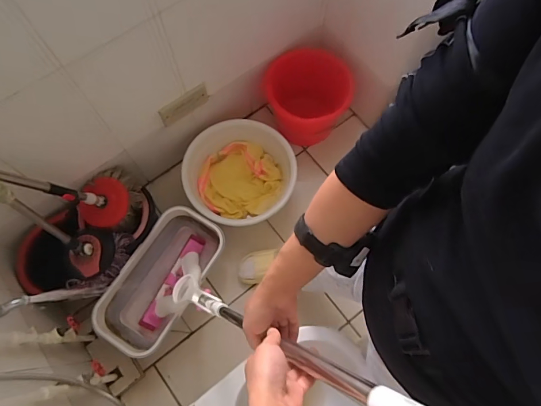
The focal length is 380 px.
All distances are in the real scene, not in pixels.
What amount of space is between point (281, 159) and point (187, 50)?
46.8cm

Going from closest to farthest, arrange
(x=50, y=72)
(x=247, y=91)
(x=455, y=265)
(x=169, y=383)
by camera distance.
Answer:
(x=455, y=265) → (x=50, y=72) → (x=169, y=383) → (x=247, y=91)

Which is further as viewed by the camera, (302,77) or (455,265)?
(302,77)

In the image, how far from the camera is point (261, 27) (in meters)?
1.16

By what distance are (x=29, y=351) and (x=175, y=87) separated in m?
0.76

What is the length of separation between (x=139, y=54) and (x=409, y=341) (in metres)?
0.85

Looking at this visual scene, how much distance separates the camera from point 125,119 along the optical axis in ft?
3.47

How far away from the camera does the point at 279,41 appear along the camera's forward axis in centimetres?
123.5

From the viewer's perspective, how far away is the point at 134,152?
3.883 feet

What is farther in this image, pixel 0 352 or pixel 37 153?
pixel 37 153

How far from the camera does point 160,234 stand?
1208 millimetres

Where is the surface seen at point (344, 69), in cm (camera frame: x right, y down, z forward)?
(25.6, -45.9, 131.7)

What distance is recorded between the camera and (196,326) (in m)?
1.22

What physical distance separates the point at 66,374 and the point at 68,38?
2.715 ft

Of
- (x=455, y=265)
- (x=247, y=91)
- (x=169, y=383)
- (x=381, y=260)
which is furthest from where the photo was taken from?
(x=247, y=91)

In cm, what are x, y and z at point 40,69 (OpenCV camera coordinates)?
(-46.7, -27.0, 77.4)

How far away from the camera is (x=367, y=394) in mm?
345

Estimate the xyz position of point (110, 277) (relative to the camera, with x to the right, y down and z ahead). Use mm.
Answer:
(-456, 212, 1089)

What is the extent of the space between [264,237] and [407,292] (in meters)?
1.05

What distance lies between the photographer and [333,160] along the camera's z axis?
1.43 m

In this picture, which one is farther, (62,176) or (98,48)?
(62,176)

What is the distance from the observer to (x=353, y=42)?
1281 mm

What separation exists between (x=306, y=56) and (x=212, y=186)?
1.751ft
